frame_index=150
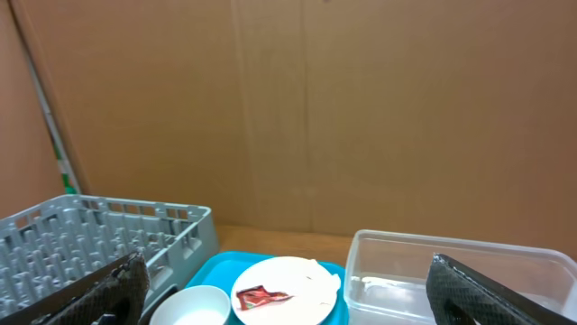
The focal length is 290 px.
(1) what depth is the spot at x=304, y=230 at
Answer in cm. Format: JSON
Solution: {"value_cm": 73.1}
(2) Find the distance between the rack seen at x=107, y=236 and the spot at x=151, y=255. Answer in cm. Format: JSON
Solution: {"value_cm": 15.8}
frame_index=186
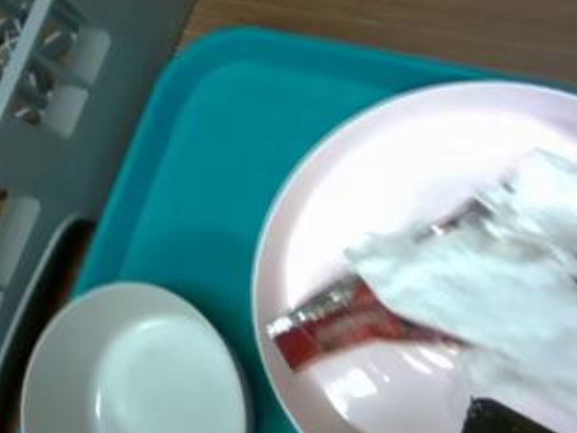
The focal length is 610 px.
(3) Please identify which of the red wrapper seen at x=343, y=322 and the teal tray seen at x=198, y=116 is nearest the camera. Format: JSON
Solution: {"value": "red wrapper"}
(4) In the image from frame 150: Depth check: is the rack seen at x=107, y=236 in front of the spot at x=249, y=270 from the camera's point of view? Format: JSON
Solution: {"value": false}
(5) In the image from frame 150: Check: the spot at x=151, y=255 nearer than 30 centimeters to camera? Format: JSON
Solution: {"value": false}
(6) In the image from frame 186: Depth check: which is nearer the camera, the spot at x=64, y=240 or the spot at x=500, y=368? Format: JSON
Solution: {"value": "spot at x=500, y=368"}
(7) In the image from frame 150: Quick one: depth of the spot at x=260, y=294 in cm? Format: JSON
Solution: {"value_cm": 50.4}
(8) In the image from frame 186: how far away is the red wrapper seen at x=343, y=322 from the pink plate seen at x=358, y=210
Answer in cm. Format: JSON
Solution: {"value_cm": 6.0}
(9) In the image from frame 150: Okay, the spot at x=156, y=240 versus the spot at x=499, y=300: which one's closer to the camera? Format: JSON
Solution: {"value": "spot at x=499, y=300"}
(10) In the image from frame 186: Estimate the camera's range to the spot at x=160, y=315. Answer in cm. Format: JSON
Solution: {"value_cm": 31.7}
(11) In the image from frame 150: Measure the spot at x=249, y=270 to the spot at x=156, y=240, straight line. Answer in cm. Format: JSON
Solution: {"value_cm": 29.0}
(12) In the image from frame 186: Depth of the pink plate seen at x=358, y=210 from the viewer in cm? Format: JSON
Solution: {"value_cm": 30.5}
